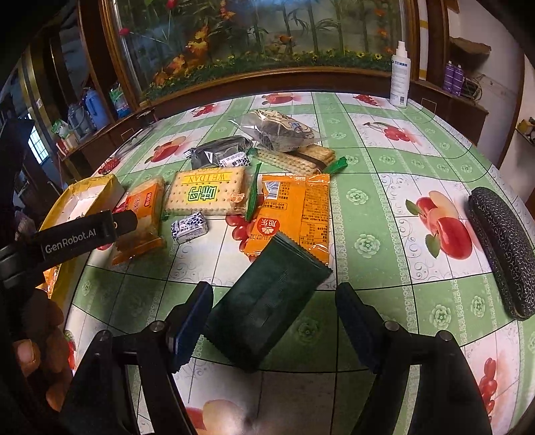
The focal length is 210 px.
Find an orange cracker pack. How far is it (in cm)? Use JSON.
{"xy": [296, 203], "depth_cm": 17.2}
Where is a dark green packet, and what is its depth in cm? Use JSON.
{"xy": [251, 318], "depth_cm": 12.1}
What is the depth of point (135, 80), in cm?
86.4
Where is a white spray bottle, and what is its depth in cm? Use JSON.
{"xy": [398, 86], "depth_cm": 31.8}
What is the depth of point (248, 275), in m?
0.139
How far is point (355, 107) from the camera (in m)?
0.345
